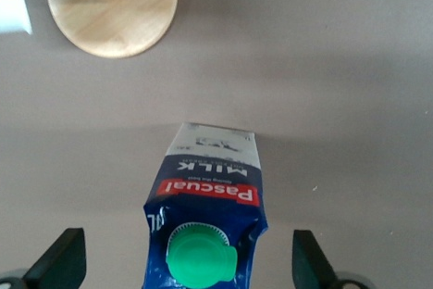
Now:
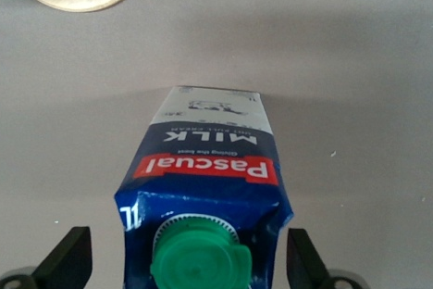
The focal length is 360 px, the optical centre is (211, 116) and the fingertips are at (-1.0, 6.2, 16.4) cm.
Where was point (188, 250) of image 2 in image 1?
[193, 247]
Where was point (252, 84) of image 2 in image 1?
[248, 125]
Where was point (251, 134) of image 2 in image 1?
[243, 168]
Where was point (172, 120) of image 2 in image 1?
[183, 153]
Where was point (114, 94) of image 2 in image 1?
[133, 127]
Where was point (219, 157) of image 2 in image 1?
[218, 183]
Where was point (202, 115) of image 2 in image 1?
[206, 150]
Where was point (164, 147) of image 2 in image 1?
[177, 174]
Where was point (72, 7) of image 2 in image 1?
[105, 54]
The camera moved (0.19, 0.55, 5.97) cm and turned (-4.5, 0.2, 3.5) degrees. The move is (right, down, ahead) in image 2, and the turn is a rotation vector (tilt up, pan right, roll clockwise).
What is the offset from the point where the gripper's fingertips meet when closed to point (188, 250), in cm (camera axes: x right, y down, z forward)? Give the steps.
Match in image 1: (193, 247)
Lens distortion: small
With the camera's turn undone = (193, 247) rotated by (4.5, -0.2, -3.5) degrees = (199, 217)
Parallax in y = 217 - 250 = -33 px
Pixels from centre = 217 - 116 = 101 px
Depth = (focal length * move down - pixels from centre * move ahead) / parallax = (360 * 0.55 - 101 * 5.97) / (-33) = (198 - 602.97) / (-33) = -404.97 / (-33) = 12.3 cm
Right of the camera = (x - centre x) * depth / focal length = (188 - 211) * 12.3 / 360 = -0.8 cm
Down from the camera = (y - centre y) * depth / focal length = (250 - 116) * 12.3 / 360 = 4.6 cm
From the fingertips = (right, down, depth) - fingertips = (-0.8, 4.6, 12.3) - (-1.0, 6.2, 16.4) = (0.2, -1.6, -4.1) cm
Between the fingers? no
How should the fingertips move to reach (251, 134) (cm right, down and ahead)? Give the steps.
Match in image 1: (243, 168)
Lens distortion: small
With the camera's turn undone = (243, 168) rotated by (4.5, -0.2, -3.5) degrees = (244, 137)
Parallax in x = 244 - 251 = -7 px, too small to triangulate
Depth ≈ 19.2 cm
Right of the camera = (x - centre x) * depth / focal length = (251 - 211) * 19.2 / 360 = 2.1 cm
Down from the camera = (y - centre y) * depth / focal length = (134 - 116) * 19.2 / 360 = 1.0 cm
From the fingertips = (right, down, depth) - fingertips = (2.1, 1.0, 19.2) - (-1.0, 6.2, 16.4) = (3.1, -5.2, 2.8) cm
Between the fingers? no
